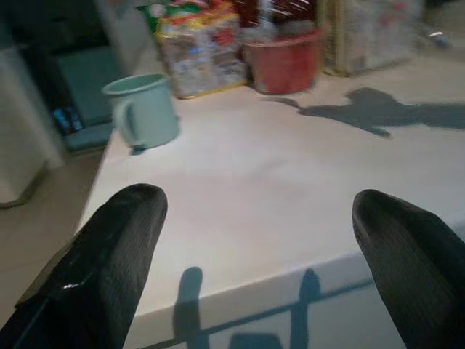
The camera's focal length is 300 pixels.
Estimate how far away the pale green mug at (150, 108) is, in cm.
37.7
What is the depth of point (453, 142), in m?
0.279
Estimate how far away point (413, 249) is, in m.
0.069
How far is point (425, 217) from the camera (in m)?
0.074
